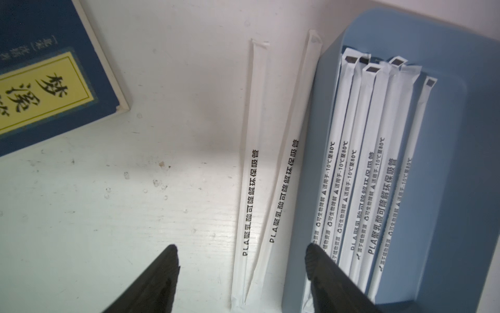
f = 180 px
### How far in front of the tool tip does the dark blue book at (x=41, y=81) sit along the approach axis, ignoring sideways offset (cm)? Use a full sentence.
Only counting the approach direction, the dark blue book at (x=41, y=81) is forward of the fingertip plane by 5.7 cm.

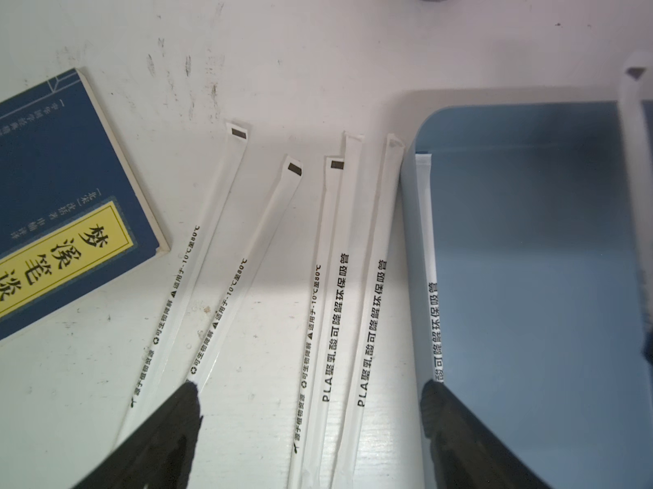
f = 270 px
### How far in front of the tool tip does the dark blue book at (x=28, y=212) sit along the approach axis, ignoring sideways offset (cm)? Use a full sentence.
Only counting the approach direction, the dark blue book at (x=28, y=212) is forward of the fingertip plane by 9.7 cm.

